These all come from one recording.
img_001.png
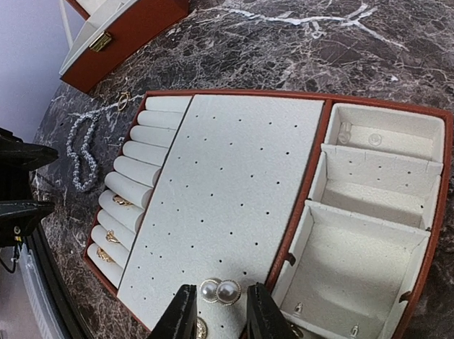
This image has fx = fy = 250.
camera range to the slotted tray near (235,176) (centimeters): 12
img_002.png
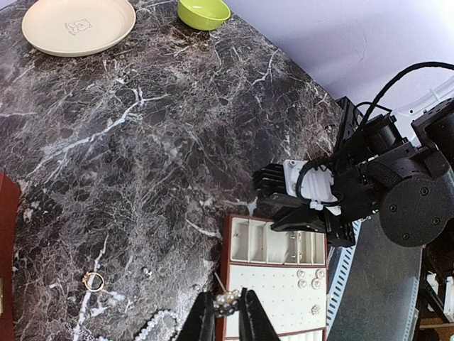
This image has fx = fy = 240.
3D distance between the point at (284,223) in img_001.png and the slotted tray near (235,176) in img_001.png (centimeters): 4
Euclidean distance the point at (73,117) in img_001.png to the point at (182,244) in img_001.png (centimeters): 36
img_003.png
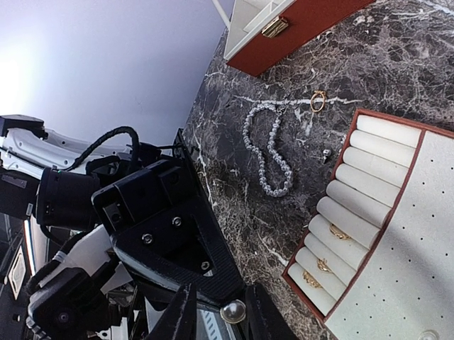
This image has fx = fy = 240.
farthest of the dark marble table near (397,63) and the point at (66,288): dark marble table near (397,63)
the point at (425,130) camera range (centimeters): 11
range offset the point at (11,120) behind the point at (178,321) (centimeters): 21
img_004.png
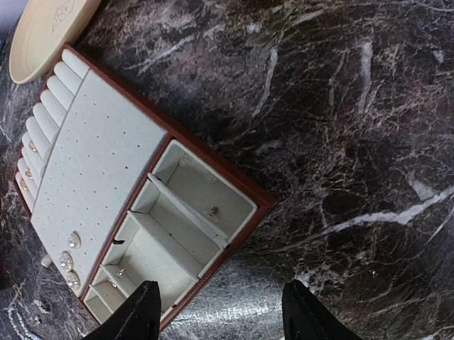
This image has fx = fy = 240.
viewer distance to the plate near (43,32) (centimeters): 22
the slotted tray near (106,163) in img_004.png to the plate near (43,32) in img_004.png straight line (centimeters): 25
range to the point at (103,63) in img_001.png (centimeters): 31
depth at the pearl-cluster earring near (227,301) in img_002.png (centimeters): 8
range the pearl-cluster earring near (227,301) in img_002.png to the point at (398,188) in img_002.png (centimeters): 14
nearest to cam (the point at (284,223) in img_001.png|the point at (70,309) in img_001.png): point at (284,223) in img_001.png
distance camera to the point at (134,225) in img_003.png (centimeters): 15
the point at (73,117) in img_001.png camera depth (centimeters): 37
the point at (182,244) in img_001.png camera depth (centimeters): 13
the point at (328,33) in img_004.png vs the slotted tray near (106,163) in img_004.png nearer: point at (328,33) in img_004.png
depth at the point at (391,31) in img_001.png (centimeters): 12
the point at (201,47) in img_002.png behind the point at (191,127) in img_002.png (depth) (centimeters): 8
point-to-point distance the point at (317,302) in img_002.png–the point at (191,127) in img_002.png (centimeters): 30
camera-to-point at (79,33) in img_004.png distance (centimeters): 17
